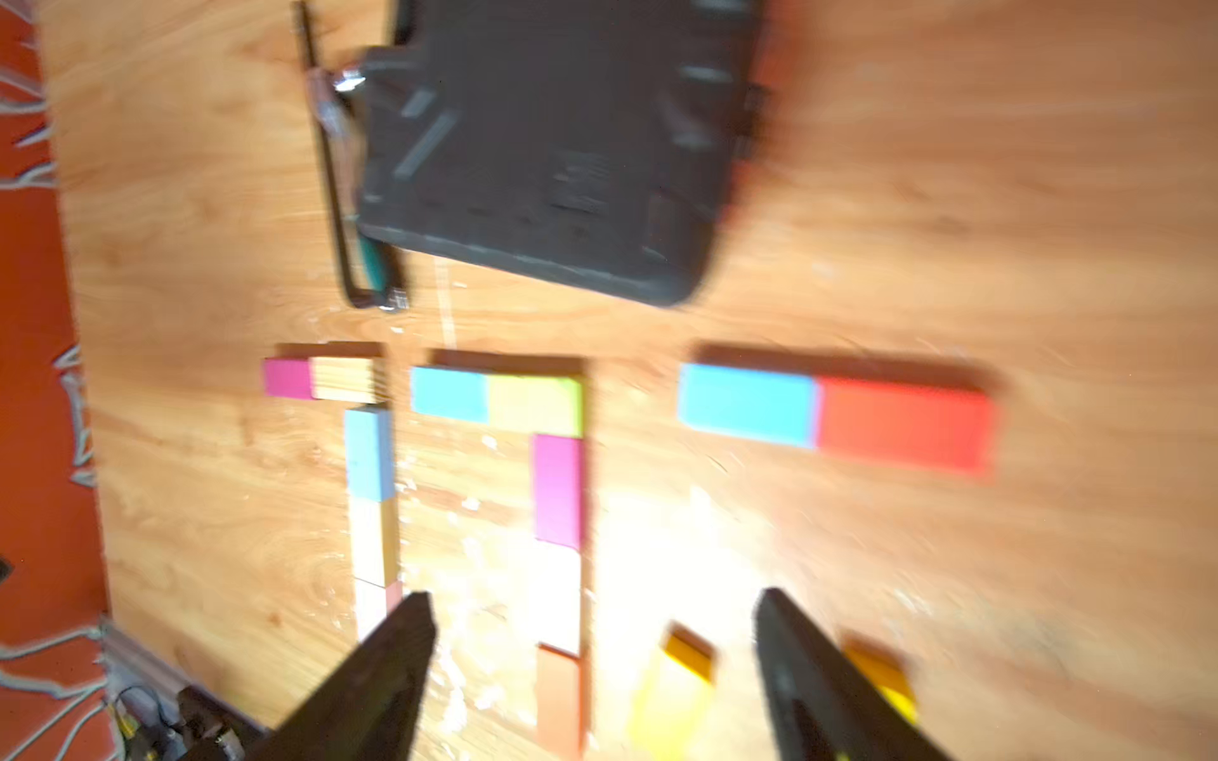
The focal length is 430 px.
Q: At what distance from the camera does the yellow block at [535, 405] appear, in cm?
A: 24.4cm.
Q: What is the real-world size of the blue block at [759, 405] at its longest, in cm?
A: 6.2cm.
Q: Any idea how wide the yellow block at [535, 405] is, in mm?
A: 30mm.
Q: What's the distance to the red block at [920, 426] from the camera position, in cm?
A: 17.2cm.
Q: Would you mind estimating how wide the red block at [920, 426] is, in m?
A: 0.030m.
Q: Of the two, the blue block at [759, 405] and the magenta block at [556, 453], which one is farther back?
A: The magenta block.
